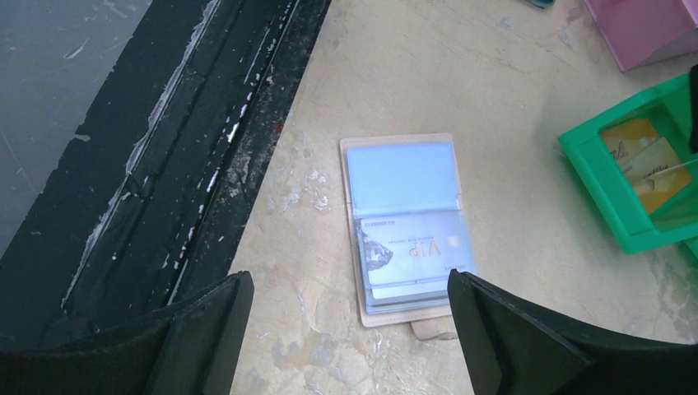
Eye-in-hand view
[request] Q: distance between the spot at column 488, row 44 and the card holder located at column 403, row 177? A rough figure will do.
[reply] 18 cm.
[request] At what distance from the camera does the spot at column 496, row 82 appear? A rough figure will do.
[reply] 36 cm.
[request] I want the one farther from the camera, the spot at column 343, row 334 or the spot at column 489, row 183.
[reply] The spot at column 489, row 183.
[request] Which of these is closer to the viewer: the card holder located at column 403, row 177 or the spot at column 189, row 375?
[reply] The spot at column 189, row 375.
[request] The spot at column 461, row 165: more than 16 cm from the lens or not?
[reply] Yep.
